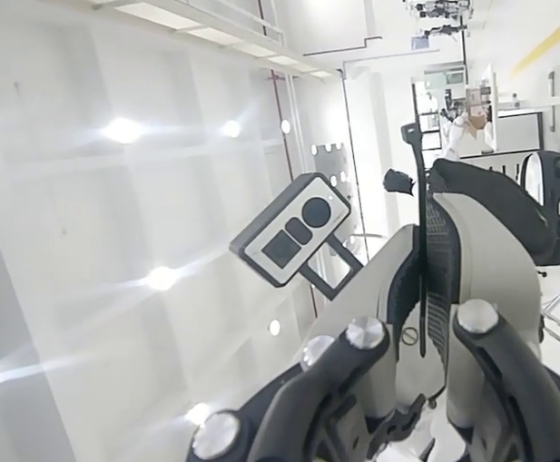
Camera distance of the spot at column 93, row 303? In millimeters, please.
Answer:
That's 5089 millimeters.
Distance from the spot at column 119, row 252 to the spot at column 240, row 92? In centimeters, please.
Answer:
Just about 312.1 centimeters.
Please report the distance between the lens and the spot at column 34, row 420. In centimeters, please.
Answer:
Around 475.2 centimeters.
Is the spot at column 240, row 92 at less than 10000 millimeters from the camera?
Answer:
yep
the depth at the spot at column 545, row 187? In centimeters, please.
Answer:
About 227.8 centimeters from the camera.
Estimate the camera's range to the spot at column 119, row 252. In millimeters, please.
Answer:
Around 5340 millimeters.
